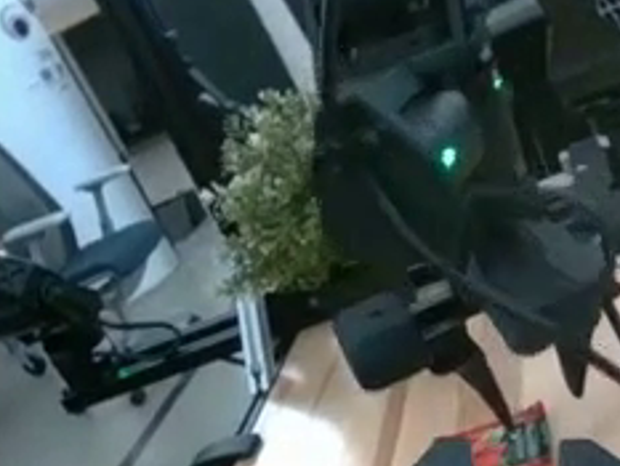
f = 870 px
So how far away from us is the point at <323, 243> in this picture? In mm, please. Around 620 mm.
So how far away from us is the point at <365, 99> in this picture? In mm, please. Around 337 mm.
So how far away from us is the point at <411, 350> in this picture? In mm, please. Around 421 mm.
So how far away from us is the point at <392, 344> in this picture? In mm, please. Around 420 mm.
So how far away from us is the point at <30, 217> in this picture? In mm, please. Around 3424 mm.
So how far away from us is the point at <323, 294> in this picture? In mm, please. Around 668 mm.
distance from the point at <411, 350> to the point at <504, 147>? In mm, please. Around 107 mm.
